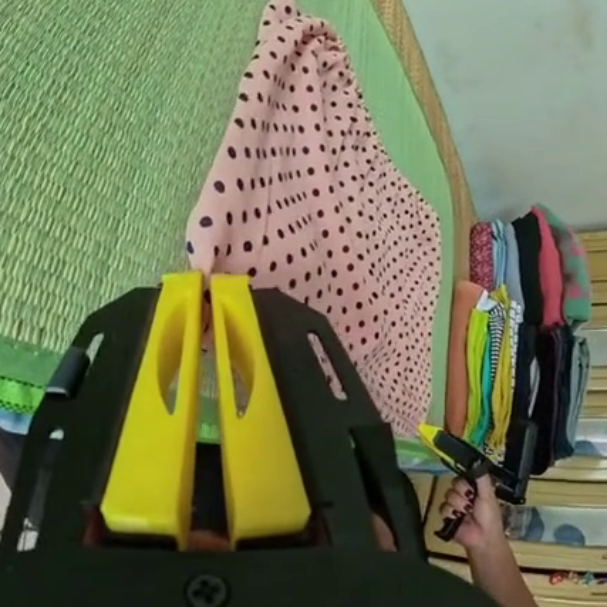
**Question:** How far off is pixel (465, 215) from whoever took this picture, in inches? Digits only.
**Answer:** 56.2

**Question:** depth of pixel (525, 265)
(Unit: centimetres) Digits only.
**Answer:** 139.0

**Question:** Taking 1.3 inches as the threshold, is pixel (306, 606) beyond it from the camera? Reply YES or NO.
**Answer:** YES

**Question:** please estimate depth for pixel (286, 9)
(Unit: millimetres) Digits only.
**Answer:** 308

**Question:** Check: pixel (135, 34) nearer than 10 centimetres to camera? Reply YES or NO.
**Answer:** NO

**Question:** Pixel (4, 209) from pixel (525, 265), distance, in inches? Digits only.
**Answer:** 62.2

